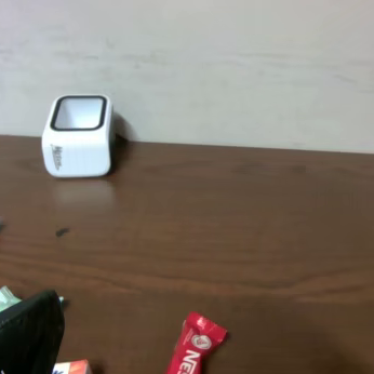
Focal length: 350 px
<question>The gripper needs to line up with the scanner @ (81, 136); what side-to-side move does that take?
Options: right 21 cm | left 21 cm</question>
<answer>left 21 cm</answer>
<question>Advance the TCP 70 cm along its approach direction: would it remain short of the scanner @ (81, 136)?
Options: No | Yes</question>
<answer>No</answer>
